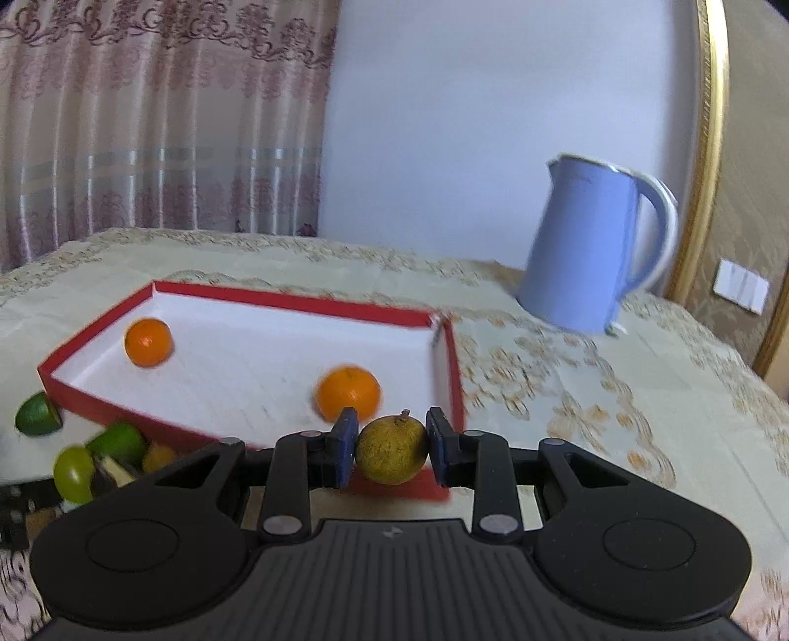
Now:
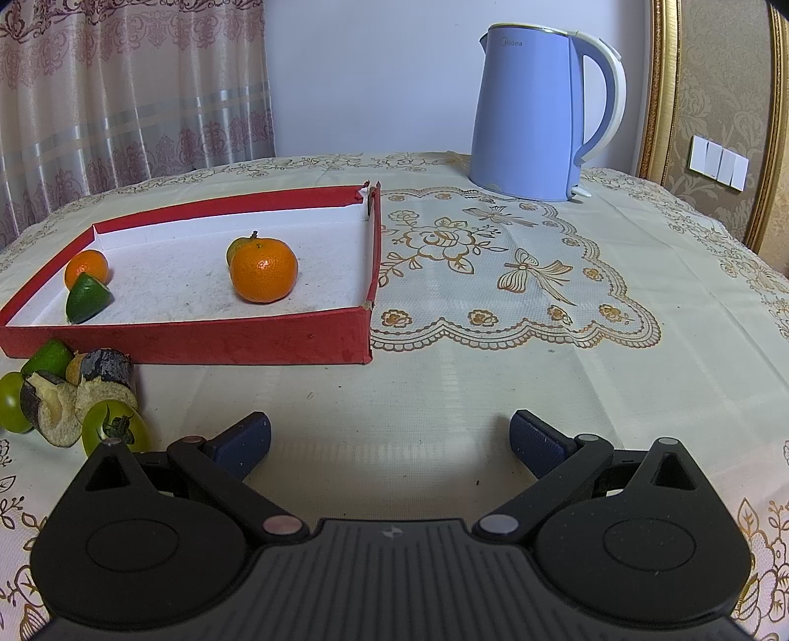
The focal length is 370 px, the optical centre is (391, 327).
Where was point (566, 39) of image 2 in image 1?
[630, 180]
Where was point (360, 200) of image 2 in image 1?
[430, 325]
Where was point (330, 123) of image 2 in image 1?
[377, 202]
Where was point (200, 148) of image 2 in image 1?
[248, 201]
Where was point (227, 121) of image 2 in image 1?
[277, 180]
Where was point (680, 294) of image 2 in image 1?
[695, 438]
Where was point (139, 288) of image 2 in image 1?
[207, 373]
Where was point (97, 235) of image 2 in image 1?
[156, 293]
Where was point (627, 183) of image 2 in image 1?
[656, 309]
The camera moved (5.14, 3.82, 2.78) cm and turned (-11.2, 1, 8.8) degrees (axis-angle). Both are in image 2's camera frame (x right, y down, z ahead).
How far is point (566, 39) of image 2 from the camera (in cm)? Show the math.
Match in image 1: (630, 180)
Lens distortion: too large to triangulate
Depth ≈ 29.0 cm
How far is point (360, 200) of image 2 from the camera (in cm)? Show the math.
Match in image 1: (430, 325)
Lens distortion: small
Without the rotation = (430, 325) rotated by (11.2, -1, -8.8) degrees = (418, 246)
Parallax in x = 418 - 360 = 58 px
Pixels from centre = 418 - 391 = 27 px
Depth = (focal length · move right - pixels from centre · move ahead) / parallax = (370 · 5.14 - 27 · 2.78) / 58 = (1901.8 - 75.06) / 58 = 1826.74 / 58 = 31.5 cm
